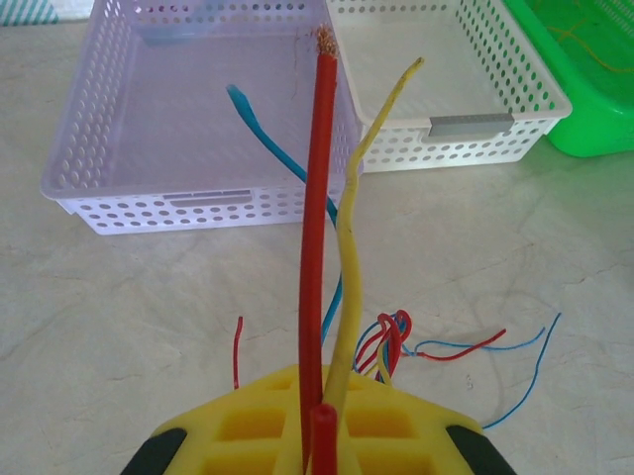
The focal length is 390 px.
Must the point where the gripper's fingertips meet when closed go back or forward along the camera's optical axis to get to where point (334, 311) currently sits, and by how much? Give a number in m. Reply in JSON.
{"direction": "forward", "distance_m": 0.230}

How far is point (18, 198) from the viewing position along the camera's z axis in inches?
15.18

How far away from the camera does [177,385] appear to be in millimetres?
306

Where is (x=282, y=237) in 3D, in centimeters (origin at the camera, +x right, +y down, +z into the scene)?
(-2.7, -0.1, 37.5)

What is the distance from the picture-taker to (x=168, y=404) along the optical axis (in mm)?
299

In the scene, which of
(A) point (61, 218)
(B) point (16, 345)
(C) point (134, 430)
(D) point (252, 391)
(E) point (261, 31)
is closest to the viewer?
(D) point (252, 391)

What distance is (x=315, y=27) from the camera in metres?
0.521

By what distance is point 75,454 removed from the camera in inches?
11.01

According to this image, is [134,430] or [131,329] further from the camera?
[131,329]

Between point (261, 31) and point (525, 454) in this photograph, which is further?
point (261, 31)

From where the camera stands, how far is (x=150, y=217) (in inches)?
13.45

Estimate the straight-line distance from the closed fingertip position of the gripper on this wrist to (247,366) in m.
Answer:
0.238

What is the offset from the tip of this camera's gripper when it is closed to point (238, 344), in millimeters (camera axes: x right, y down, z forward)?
(-62, 53, 230)

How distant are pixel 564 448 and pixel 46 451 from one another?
386mm

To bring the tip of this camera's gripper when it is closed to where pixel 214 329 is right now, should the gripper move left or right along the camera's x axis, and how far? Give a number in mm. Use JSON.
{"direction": "left", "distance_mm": 83}

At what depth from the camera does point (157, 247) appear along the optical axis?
365 mm

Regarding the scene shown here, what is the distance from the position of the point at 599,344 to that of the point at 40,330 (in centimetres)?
47.9

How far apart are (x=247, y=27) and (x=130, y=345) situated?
1.408 ft

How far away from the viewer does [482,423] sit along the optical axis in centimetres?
30.1

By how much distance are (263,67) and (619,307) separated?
467 millimetres

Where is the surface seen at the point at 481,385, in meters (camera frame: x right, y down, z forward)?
(0.139, 0.120, 0.315)

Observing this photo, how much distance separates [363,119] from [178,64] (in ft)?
0.934

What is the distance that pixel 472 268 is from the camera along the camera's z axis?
368mm

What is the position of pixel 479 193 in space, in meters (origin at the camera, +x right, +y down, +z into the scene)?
(0.179, -0.048, 0.412)

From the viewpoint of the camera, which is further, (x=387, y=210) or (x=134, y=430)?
(x=387, y=210)

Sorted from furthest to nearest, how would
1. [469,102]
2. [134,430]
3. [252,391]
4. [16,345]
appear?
[469,102] → [16,345] → [134,430] → [252,391]

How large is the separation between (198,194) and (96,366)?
0.161 m
